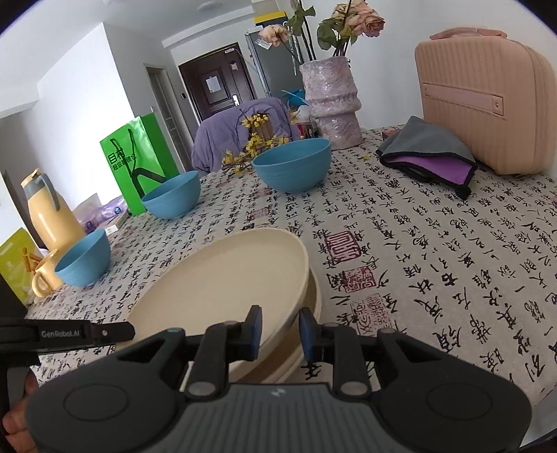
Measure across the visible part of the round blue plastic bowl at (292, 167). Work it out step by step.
Real span ≈ 12.5 cm
Edges: (259, 176), (331, 158)
Span in the image = √((331 − 259)² + (176 − 158)²) = 74 px
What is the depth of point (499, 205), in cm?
25.4
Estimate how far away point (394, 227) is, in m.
0.290
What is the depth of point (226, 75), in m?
3.856
